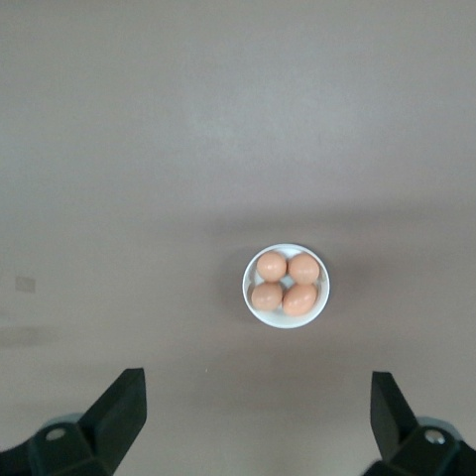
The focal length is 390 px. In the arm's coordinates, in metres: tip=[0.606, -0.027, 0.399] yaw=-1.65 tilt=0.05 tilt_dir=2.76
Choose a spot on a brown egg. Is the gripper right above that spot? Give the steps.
Brown egg: at (300, 297)
Spot straight below the gripper: (280, 236)
Offset right in the image ≈ 0.027 m
Offset up in the image ≈ -0.077 m
Image right, in the arm's axes = (cos(yaw), sin(yaw)) = (cos(-1.65), sin(-1.65)) = (-0.079, -0.997)
Image up, in the arm's axes = (-sin(yaw), cos(yaw)) = (0.997, -0.079)
Move = offset right · image right + offset up · image up = 0.027 · (-0.079, -0.997) + (-0.077) · (0.997, -0.079) = (-0.079, -0.021) m
Target = tip + move = (0.606, -0.027) + (-0.079, -0.021) = (0.527, -0.048) m
Distance to move = √((-0.079)² + (-0.021)²) = 0.082 m
Lined up (within 0.02 m)? 0.082 ≥ 0.02, so no
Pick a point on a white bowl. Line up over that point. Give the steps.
White bowl: at (277, 317)
Spot straight below the gripper: (280, 236)
Offset right in the image ≈ -0.006 m
Offset up in the image ≈ -0.110 m
Image right, in the arm's axes = (cos(yaw), sin(yaw)) = (cos(-1.65), sin(-1.65)) = (-0.079, -0.997)
Image up, in the arm's axes = (-sin(yaw), cos(yaw)) = (0.997, -0.079)
Move = offset right · image right + offset up · image up = -0.006 · (-0.079, -0.997) + (-0.110) · (0.997, -0.079) = (-0.109, 0.015) m
Target = tip + move = (0.606, -0.027) + (-0.109, 0.015) = (0.497, -0.012) m
Distance to move = √((-0.109)² + 0.015²) = 0.110 m
Already lined up (within 0.02 m)? 0.110 ≥ 0.02, so no
